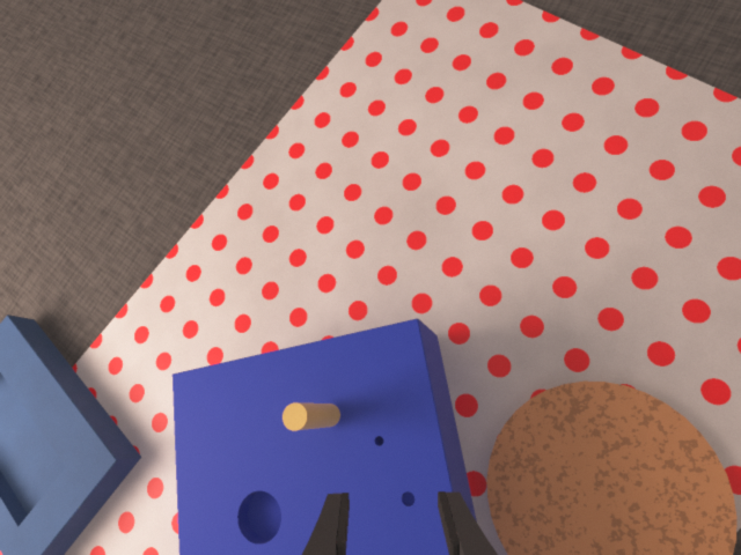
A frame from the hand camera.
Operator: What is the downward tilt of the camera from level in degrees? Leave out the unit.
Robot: 68
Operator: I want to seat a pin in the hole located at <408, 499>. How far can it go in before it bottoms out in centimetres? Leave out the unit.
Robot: 0.3
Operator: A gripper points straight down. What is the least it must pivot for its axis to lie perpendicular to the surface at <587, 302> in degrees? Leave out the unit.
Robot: 0
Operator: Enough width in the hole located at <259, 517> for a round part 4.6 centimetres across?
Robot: no
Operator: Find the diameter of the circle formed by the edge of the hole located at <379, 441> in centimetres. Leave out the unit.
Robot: 0.4
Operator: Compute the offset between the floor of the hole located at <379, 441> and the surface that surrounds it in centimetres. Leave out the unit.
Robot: 0.4
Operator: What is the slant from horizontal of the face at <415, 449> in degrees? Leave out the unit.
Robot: 0
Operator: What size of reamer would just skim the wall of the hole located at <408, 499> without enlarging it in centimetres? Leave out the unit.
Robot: 0.5
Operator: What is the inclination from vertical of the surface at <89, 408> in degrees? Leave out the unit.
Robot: 0
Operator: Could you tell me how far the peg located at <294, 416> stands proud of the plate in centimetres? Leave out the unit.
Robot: 3.5
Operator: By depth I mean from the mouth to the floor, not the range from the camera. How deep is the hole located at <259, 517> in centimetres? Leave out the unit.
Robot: 0.9
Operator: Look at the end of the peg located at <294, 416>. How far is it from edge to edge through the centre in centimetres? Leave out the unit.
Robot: 1.0
